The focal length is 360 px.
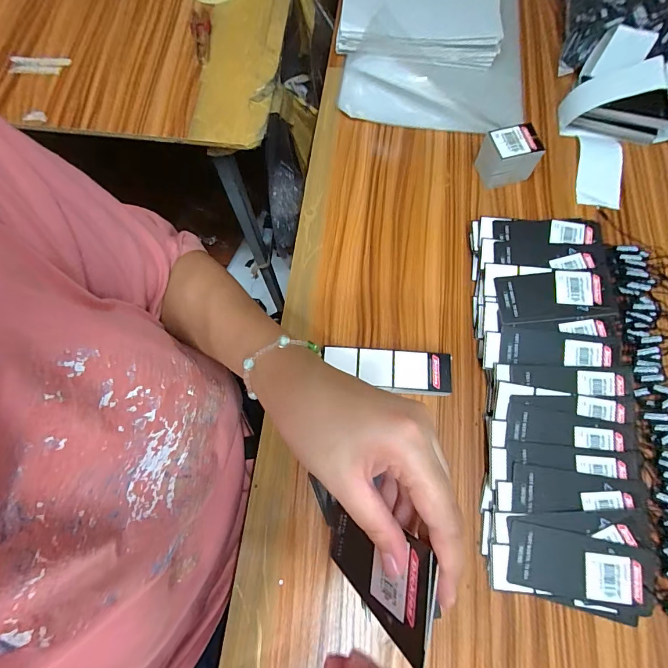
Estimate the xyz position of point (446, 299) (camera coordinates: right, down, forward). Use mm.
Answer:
(119, -36, 380)

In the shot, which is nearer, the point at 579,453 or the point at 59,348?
the point at 59,348

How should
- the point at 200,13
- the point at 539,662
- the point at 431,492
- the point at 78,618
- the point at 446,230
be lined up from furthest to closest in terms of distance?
the point at 200,13 → the point at 446,230 → the point at 539,662 → the point at 78,618 → the point at 431,492

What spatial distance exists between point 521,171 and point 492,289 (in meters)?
0.153

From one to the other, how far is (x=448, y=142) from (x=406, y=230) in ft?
0.448

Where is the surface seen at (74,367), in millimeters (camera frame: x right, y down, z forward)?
(-137, 18, 191)

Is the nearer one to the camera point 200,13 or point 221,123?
point 221,123

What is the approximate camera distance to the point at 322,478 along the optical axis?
0.600 ft

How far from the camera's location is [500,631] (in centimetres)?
29.0

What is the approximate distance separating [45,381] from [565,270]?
423mm

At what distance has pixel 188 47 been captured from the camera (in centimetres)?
49.0

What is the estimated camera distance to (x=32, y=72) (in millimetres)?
476

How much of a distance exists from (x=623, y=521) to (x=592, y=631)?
3.55 inches

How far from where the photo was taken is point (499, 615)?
0.964 feet

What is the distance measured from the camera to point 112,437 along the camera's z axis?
20.7 centimetres

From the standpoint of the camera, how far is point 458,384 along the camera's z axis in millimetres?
353

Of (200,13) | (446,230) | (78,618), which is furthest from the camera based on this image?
(200,13)

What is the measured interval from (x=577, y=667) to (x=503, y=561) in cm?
9.0

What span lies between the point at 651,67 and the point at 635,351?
12.43 inches

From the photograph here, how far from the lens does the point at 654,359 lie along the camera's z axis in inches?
13.97

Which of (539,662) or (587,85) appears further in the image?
(587,85)

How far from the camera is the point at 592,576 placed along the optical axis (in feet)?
0.951

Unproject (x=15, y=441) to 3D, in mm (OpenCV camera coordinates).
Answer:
(-150, 51, 170)
